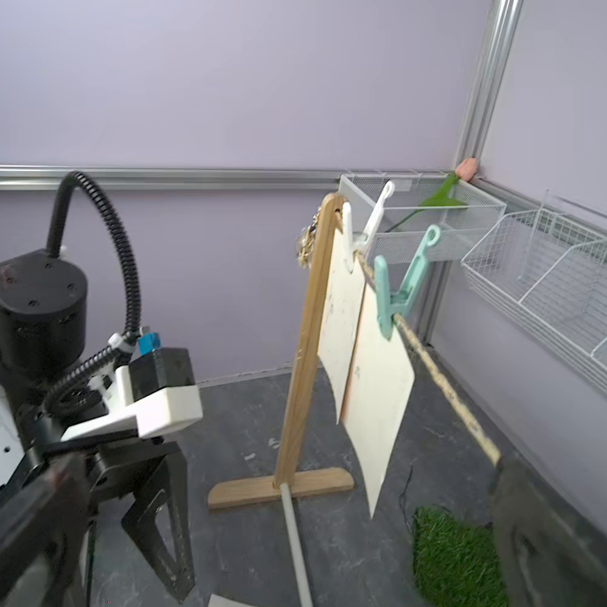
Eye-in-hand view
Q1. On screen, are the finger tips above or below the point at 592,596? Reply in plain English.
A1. In the camera image, the finger tips are above the point at 592,596.

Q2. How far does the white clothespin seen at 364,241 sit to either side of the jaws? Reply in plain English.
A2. The side-to-side move that centers the gripper on the white clothespin seen at 364,241 is 6.4 cm to the right.

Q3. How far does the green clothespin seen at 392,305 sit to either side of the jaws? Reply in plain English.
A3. The side-to-side move that centers the gripper on the green clothespin seen at 392,305 is 7.0 cm to the right.

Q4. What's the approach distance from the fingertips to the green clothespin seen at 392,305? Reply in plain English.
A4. In the pointing direction, the distance still to close between the jaws and the green clothespin seen at 392,305 is 16.5 cm.

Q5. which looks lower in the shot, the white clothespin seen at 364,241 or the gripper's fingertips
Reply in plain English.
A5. The gripper's fingertips are lower in the shot.

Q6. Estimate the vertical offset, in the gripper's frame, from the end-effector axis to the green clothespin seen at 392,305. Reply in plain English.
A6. The TCP, moving up or down in gripper coordinates to center on the green clothespin seen at 392,305, needs to go 6.5 cm down.

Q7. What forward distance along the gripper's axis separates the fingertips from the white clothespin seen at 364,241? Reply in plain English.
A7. The remaining forward travel before the fingers are even with the white clothespin seen at 364,241 is 24.8 cm.

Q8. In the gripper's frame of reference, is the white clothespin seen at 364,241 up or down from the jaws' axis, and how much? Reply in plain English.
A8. In gripper coordinates, the vertical correction needed to align with the white clothespin seen at 364,241 is 6.1 cm down.

